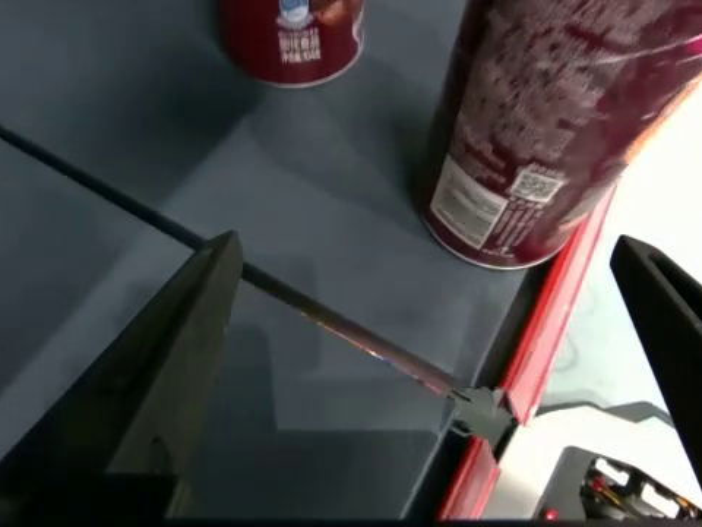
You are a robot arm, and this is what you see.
Estimate the camera's range to the spot at (x=565, y=193). 13.5 cm
Is the spot at (x=282, y=494) or is the spot at (x=205, y=101) the farther one from the camera? the spot at (x=205, y=101)
Need to know the nearer one: the spot at (x=278, y=489) or the spot at (x=373, y=248). the spot at (x=278, y=489)
